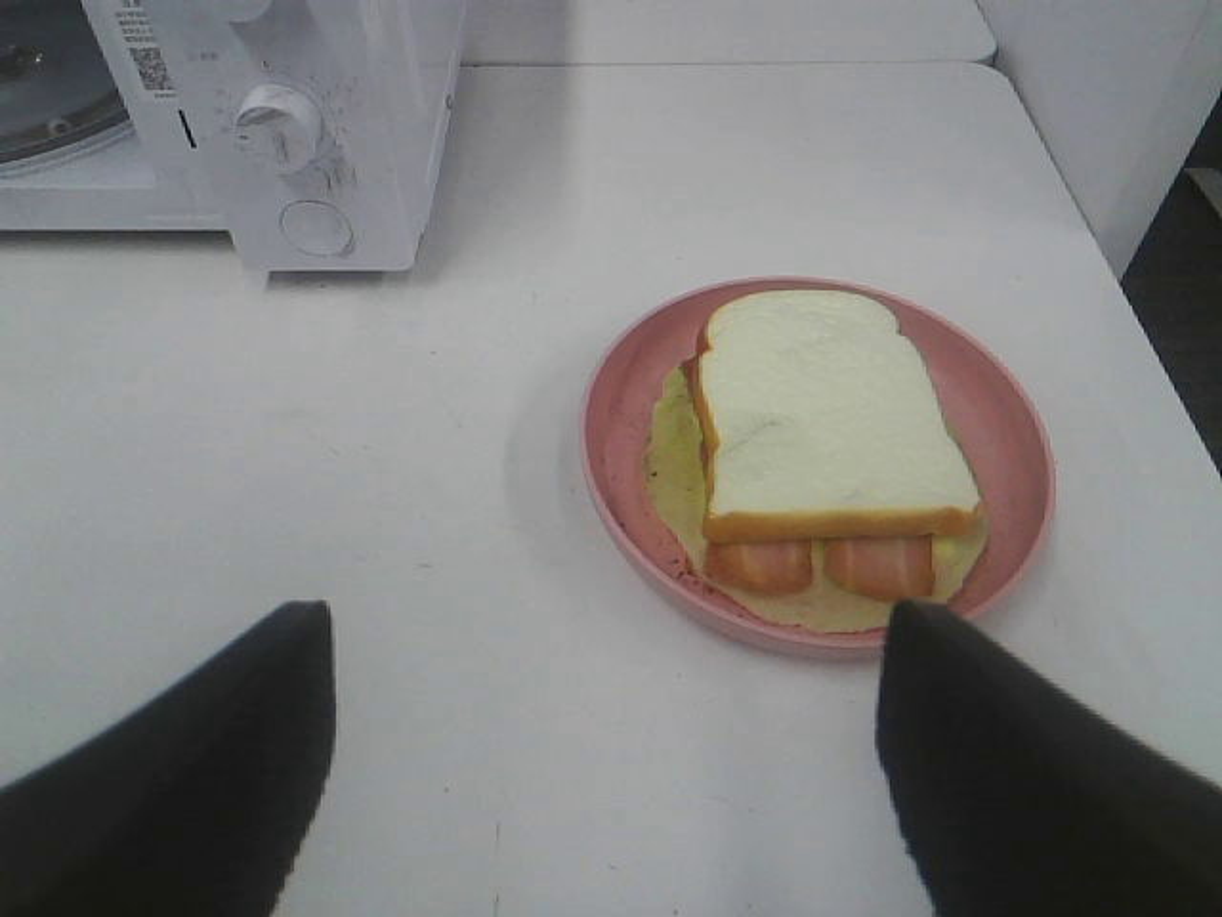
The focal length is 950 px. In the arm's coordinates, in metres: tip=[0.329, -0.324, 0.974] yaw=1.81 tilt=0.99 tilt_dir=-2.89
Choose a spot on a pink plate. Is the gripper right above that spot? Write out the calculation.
Pink plate: pixel (993, 411)
Spot straight below the gripper: below the image
Gap right in the image: about 0.184 m
Gap up in the image: about 0.225 m
Image right, in the arm's axes = (cos(yaw), sin(yaw)) = (cos(1.81), sin(1.81)) = (-0.237, 0.972)
Image up, in the arm's axes = (-sin(yaw), cos(yaw)) = (-0.972, -0.237)
Move = gap right * image right + gap up * image up = 0.184 * (-0.237, 0.972) + 0.225 * (-0.972, -0.237) = (-0.262, 0.126) m
New position = tip + move = (0.329, -0.324) + (-0.262, 0.126) = (0.067, -0.198) m
Length of the move = sqrt((-0.262)^2 + 0.126^2) = 0.291 m
Lined up (within 0.02 m)? 0.291 >= 0.02, so no
